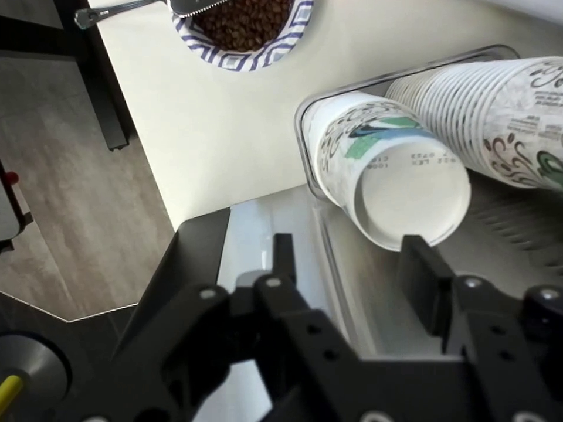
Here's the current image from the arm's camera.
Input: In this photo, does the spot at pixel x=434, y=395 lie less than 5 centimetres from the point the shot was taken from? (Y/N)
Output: N.
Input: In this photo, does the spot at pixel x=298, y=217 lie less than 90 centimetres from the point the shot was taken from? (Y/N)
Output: Y.
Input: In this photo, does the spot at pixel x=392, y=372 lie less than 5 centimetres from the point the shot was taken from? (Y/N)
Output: N.
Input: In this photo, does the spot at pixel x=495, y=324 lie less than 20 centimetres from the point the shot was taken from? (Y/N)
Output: Y.
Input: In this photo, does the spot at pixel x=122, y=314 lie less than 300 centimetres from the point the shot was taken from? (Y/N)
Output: Y.
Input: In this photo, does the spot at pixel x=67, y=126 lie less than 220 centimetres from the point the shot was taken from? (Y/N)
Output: Y.
